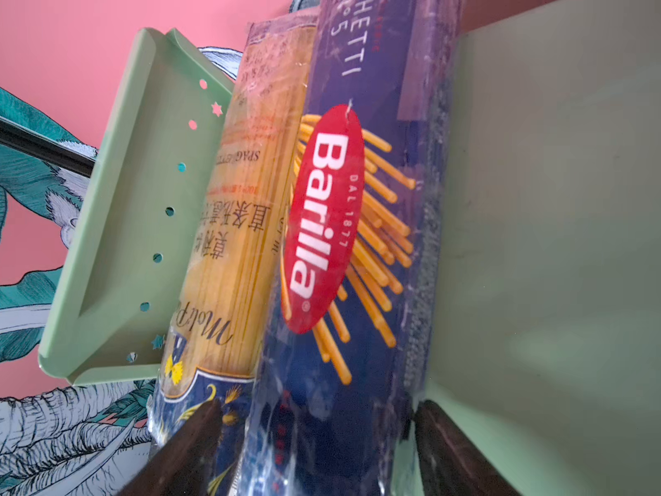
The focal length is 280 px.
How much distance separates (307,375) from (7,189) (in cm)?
71.8

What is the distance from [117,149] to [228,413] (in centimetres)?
14.1

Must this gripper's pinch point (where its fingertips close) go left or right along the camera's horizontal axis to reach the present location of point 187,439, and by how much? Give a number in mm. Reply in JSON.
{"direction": "left", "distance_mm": 32}

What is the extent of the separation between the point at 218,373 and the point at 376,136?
0.394 ft

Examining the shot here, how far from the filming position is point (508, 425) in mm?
97

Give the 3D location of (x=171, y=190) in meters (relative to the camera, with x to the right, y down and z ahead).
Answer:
(-0.105, -0.035, 0.177)

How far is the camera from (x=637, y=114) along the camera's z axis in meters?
0.10

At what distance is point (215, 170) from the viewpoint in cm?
17.3

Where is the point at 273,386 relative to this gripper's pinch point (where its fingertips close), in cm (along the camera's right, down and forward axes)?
(-1.4, -0.8, 0.1)

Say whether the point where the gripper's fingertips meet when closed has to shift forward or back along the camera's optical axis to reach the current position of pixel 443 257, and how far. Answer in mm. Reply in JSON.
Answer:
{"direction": "forward", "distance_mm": 29}

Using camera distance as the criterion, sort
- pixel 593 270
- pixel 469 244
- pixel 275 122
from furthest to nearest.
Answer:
1. pixel 275 122
2. pixel 469 244
3. pixel 593 270

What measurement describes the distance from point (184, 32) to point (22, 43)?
0.704ft

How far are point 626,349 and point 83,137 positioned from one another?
710 mm

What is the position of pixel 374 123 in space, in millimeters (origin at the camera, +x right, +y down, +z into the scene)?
(16, -42, 103)

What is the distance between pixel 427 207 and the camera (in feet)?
0.31

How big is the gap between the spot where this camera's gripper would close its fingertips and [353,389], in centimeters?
2.2

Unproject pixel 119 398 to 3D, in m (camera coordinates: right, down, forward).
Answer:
(-0.501, 0.332, 0.618)

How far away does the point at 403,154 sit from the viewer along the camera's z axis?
0.319 ft

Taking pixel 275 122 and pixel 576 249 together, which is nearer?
pixel 576 249

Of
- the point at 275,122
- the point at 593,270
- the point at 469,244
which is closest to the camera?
the point at 593,270

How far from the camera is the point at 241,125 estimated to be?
169 millimetres

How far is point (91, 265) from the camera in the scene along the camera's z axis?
137mm

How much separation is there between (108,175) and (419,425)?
17.8 cm

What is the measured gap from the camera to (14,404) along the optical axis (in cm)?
47.2

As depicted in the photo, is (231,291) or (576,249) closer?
(576,249)

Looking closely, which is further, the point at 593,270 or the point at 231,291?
the point at 231,291

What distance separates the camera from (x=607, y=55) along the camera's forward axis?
0.357 ft
